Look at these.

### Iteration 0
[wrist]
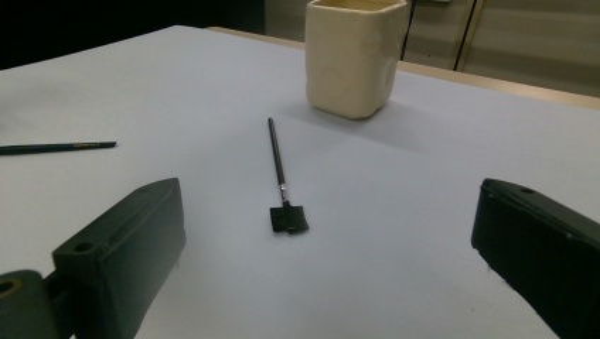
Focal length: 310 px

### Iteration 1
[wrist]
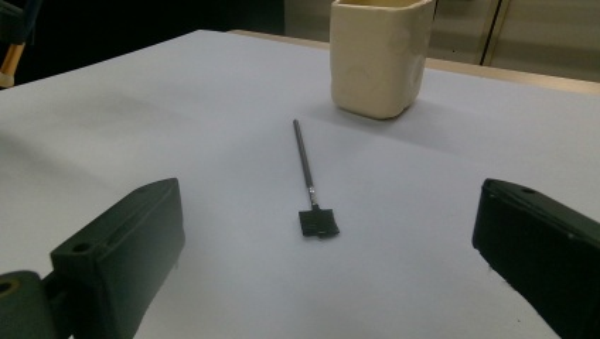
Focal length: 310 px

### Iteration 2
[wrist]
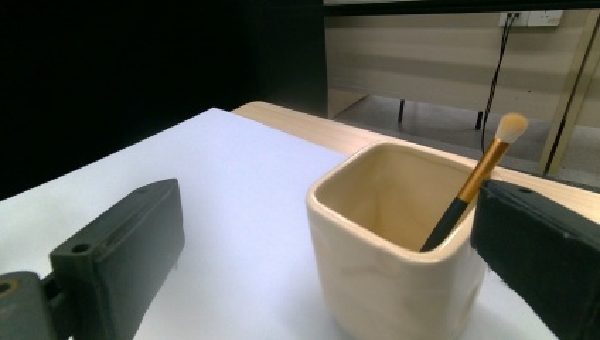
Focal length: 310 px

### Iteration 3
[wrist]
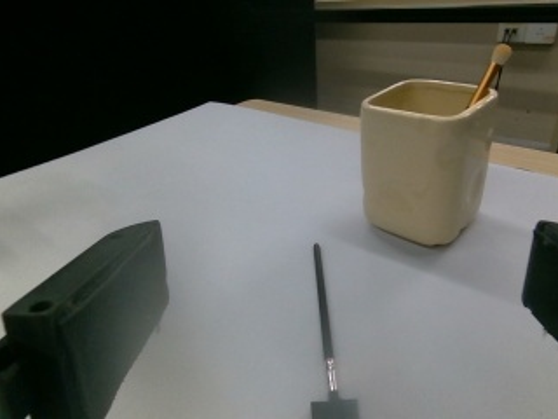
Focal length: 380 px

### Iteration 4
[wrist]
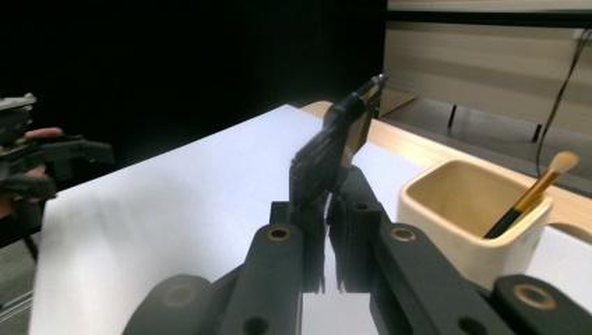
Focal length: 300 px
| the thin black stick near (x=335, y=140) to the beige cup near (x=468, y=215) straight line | 254 mm |
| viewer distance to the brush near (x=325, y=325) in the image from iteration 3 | 243 mm |
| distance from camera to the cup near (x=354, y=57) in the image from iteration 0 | 286 mm |
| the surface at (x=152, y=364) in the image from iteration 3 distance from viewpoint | 243 mm |
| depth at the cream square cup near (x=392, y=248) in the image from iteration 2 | 128 mm |
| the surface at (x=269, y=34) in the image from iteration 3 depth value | 1250 mm |
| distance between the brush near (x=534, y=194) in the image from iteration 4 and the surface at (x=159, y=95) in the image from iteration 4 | 950 mm |
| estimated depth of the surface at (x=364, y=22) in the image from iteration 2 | 1418 mm |
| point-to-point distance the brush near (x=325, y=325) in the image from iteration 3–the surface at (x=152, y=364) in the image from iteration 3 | 111 mm |
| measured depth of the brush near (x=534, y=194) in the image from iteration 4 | 209 mm |
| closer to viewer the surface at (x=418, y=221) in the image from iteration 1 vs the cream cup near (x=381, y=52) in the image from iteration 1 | the surface at (x=418, y=221) in the image from iteration 1 |
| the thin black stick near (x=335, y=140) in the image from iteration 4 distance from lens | 76 mm |
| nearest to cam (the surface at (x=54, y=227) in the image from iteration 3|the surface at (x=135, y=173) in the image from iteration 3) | the surface at (x=54, y=227) in the image from iteration 3 |
